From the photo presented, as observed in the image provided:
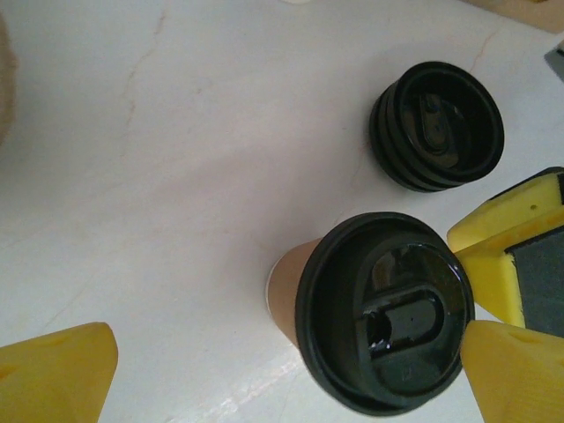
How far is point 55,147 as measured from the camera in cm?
19.6

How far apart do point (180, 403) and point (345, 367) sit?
0.12 meters

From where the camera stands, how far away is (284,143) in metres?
0.24

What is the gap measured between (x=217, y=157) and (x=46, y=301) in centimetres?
12.8

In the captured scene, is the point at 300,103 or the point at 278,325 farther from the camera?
the point at 300,103

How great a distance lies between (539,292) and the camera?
0.13 metres

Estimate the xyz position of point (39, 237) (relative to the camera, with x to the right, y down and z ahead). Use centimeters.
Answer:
(-13.5, 1.5, 19.0)

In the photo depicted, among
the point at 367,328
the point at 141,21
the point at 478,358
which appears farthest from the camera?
the point at 141,21

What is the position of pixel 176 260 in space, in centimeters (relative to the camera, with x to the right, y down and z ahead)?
(-6.5, 3.0, 21.3)

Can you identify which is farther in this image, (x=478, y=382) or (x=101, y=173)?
(x=101, y=173)

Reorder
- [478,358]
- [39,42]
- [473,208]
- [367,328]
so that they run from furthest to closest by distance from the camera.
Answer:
[473,208] > [39,42] > [367,328] > [478,358]

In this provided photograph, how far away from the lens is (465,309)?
14.9 cm

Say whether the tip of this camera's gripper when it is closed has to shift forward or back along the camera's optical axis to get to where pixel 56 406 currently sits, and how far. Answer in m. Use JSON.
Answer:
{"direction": "back", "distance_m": 0.021}

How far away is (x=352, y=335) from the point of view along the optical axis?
5.13 inches

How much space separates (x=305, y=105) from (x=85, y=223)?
0.16 meters

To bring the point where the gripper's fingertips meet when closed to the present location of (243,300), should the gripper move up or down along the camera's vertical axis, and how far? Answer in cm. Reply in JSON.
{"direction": "down", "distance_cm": 2.3}

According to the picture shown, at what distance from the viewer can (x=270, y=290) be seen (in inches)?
8.75

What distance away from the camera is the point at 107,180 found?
0.20 meters

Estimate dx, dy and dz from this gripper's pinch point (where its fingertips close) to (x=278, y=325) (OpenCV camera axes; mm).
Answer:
(-4, 38, 128)

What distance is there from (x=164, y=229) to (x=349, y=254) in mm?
122

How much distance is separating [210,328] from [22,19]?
0.21 meters

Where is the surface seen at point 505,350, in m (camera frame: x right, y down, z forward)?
(0.050, 0.031, 0.077)

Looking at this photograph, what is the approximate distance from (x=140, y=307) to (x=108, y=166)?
3.37 inches

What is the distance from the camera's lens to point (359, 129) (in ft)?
0.87

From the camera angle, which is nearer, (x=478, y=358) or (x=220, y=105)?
(x=478, y=358)

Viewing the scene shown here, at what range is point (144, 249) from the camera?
207 mm

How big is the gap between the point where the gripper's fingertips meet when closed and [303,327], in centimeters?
4.7
